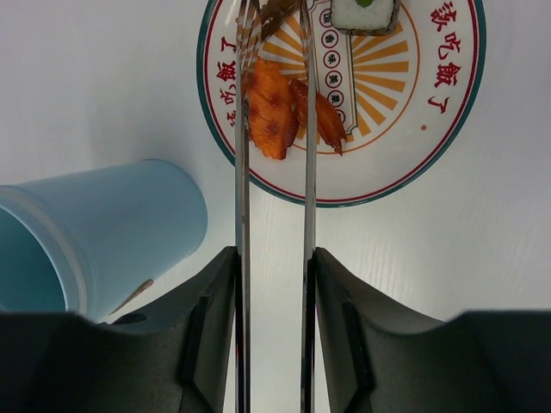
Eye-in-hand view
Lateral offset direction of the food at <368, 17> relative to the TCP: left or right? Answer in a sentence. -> To reach the food at <368, 17>, the hand has to go right.
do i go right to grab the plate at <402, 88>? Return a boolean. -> true
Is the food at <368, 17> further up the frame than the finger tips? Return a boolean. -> True.
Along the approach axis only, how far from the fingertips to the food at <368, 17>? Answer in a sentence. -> The axial distance from the jaws to the food at <368, 17> is 15.0 centimetres.
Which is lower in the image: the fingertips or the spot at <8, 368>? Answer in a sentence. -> The spot at <8, 368> is lower in the image.
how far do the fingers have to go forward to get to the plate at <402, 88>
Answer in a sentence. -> The along-axis distance from the fingertips to the plate at <402, 88> works out to 13.8 centimetres.
